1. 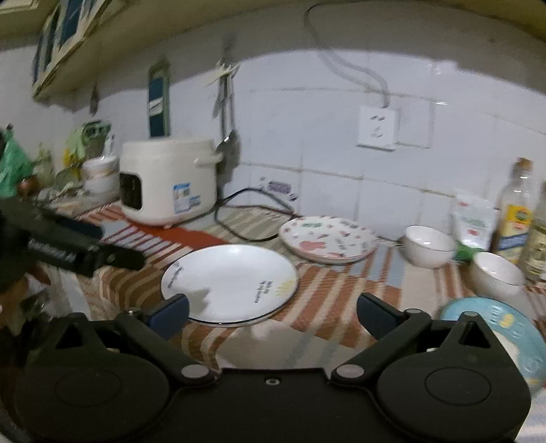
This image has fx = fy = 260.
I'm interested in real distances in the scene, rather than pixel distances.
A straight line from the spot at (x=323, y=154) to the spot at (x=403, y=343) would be 23 in long.
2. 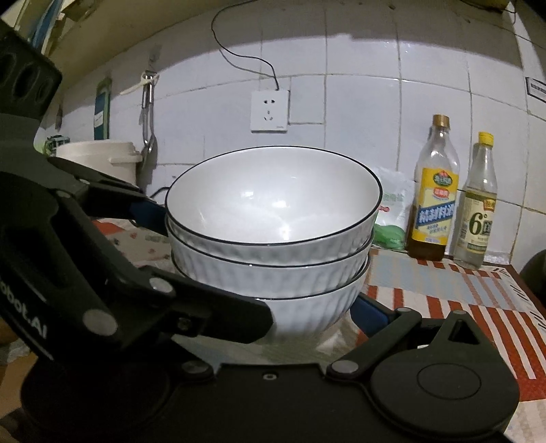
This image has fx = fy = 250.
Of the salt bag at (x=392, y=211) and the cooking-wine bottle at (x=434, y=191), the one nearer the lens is the cooking-wine bottle.
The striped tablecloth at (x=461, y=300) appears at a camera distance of 10 in.
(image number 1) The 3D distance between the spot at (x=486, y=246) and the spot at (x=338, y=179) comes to 15 in.
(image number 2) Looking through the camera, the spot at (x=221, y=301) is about 3 in away.
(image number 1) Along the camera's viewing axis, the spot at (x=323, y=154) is 24 in out.
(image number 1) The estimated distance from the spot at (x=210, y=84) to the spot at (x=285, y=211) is 17 in.
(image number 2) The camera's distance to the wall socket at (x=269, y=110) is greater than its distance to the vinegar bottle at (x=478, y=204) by 7 in.
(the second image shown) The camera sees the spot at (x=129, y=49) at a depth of 24 in.
